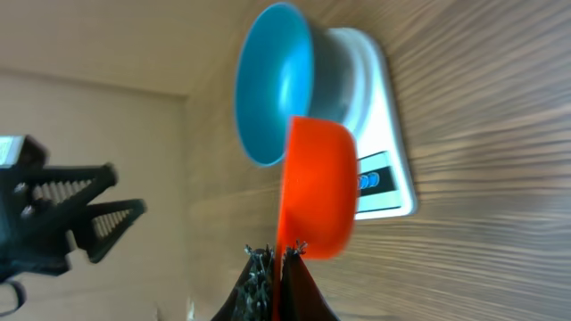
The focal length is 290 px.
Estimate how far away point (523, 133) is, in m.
0.20
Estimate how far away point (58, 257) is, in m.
0.26
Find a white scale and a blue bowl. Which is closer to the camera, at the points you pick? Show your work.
White scale: at (387, 199), depth ≈ 27.5 cm
Blue bowl: at (274, 80), depth ≈ 37.8 cm
Compare the depths: 27.5 < 37.8
Closer to the camera: white scale
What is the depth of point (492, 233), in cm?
21.5
